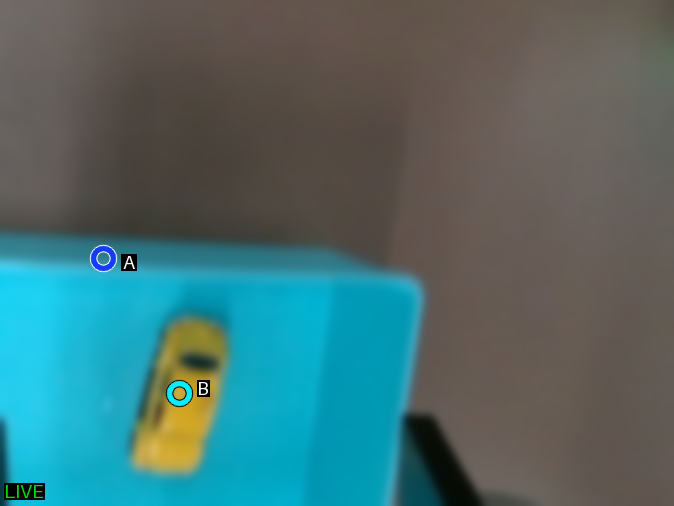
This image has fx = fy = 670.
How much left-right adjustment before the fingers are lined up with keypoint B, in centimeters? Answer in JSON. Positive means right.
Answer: {"right_cm": -3.1}
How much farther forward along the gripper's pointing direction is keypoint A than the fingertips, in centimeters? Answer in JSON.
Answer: {"answer_cm": 18.0}
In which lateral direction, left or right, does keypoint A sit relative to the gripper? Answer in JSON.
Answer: {"answer": "left"}
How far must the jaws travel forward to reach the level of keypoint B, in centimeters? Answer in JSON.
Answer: {"answer_cm": 23.6}
